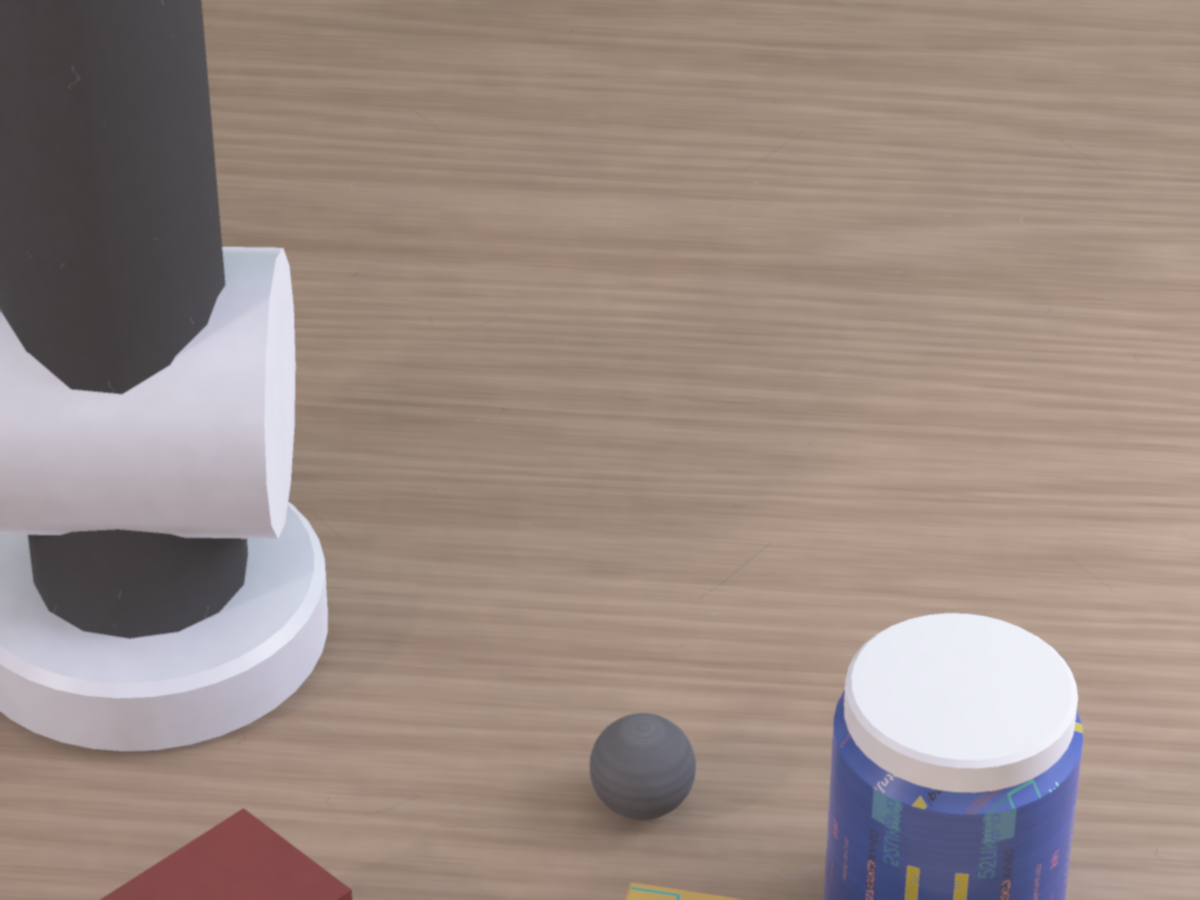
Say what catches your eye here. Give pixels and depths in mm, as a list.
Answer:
- ball (642, 766): 1361 mm

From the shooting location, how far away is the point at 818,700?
1.440 m

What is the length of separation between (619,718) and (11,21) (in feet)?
1.142

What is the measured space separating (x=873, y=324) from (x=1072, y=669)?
239 millimetres

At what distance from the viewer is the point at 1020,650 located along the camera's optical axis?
1.282 metres

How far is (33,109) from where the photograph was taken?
1.259 metres

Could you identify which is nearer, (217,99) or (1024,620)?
(1024,620)

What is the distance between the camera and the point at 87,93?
1.252 meters

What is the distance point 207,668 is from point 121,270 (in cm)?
17.6

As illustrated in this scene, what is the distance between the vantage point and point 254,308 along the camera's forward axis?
1.348 meters

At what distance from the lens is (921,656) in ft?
4.199

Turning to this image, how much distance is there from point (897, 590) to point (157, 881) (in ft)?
1.163

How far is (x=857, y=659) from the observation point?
1.278 m

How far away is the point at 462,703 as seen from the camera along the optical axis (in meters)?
1.438

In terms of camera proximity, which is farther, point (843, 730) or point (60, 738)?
point (60, 738)

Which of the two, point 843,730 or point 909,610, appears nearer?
point 843,730

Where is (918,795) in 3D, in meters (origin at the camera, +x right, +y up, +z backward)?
(0.108, -0.117, -1.250)

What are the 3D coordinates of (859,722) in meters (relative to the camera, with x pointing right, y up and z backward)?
(0.088, -0.093, -1.256)
